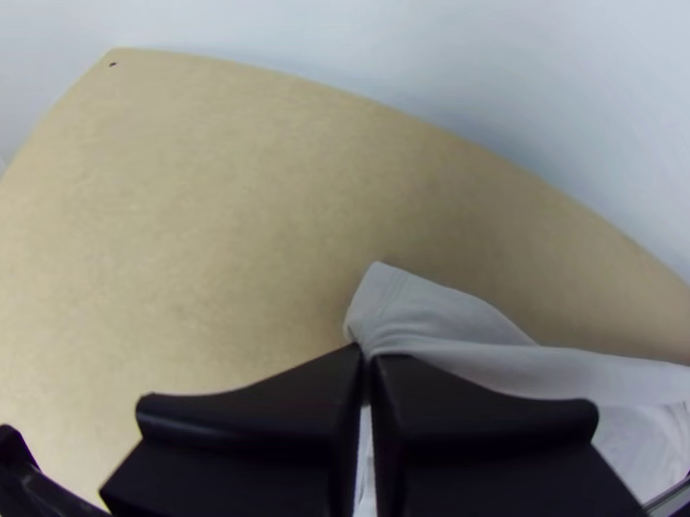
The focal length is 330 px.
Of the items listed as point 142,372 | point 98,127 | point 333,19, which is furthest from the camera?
point 333,19

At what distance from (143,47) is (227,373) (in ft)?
0.938

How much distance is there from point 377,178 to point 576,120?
196mm

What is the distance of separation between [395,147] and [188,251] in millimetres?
152

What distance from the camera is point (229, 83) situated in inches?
8.31

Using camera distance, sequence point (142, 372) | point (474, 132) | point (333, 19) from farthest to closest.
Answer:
point (474, 132)
point (333, 19)
point (142, 372)

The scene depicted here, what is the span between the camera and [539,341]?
0.621 ft

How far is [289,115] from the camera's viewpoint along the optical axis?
0.692 ft

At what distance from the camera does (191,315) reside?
144 millimetres

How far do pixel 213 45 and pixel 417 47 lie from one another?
167 mm

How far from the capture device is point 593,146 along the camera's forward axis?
23.9 centimetres

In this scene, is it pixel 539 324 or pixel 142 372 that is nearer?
pixel 142 372

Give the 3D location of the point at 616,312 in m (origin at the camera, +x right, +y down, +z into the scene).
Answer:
(0.250, 0.050, 0.227)

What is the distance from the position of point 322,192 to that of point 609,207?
342mm

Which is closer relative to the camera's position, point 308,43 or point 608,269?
point 308,43

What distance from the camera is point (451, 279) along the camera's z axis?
0.622 ft

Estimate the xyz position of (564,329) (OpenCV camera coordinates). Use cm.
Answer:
(16.0, 5.3, 20.0)

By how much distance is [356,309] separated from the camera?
0.163m

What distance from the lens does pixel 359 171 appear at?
0.205 meters

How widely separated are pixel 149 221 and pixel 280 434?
15.9 cm

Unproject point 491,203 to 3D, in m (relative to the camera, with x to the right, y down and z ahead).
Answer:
(0.108, -0.041, 0.227)

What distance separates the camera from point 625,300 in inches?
9.41

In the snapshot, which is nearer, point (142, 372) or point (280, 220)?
point (142, 372)
